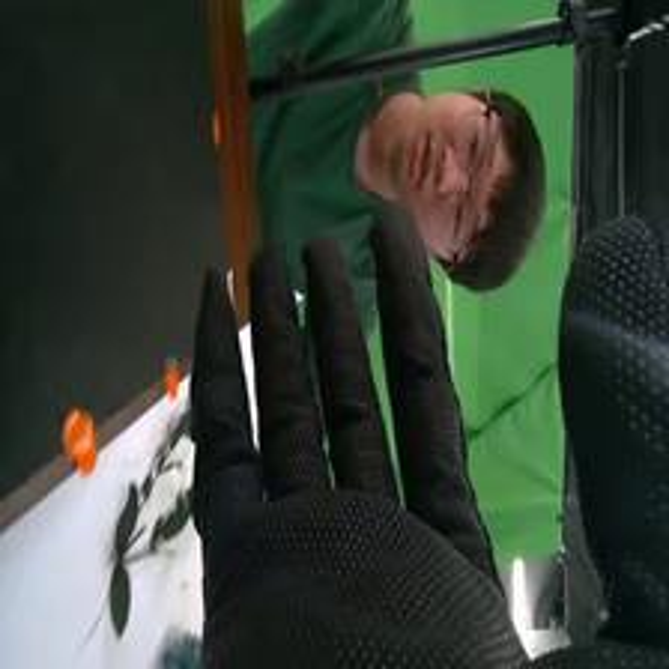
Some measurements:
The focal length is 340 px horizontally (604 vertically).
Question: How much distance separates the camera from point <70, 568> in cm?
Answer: 15.0

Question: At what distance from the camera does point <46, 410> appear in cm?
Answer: 14.2

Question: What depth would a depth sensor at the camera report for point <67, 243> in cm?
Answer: 15.6

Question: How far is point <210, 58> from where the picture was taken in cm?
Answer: 33.5

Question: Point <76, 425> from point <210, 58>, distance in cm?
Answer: 25.3

